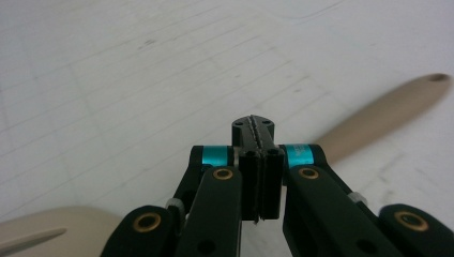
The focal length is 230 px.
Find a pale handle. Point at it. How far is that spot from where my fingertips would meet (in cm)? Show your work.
Where the fingertips would meet: pixel (245, 141), depth ≈ 11.2 cm
Pale handle: pixel (397, 107), depth ≈ 15.4 cm
Ahead = object depth − fingertip depth = 15.4 − 11.2 = 4.2 cm
Right of the fingertips ≈ 10.5 cm
Down from the fingertips ≈ -2.0 cm
Total distance = √(ahead² + right² + down²) = √(4.2² + 10.5² + (-2.0)²) = 11.5 cm
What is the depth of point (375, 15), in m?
0.215
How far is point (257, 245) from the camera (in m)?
0.110
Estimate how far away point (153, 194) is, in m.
0.125
